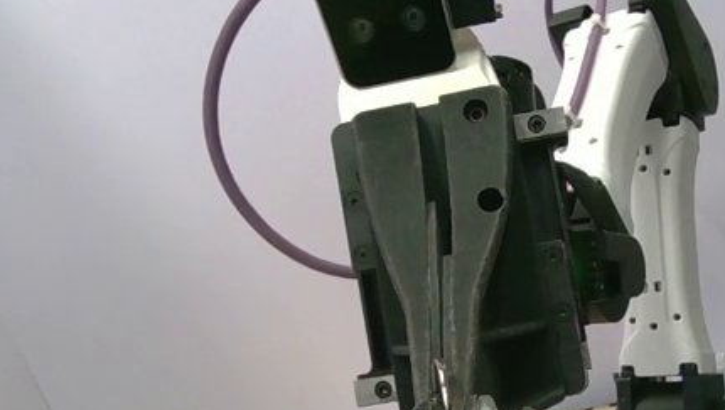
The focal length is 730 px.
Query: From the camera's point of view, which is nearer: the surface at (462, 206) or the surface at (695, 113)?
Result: surface at (462, 206)
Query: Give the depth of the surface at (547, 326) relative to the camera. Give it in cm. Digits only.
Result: 22.4
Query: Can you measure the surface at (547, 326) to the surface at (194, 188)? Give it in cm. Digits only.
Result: 72.7
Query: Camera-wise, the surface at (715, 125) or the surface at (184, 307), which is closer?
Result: surface at (715, 125)
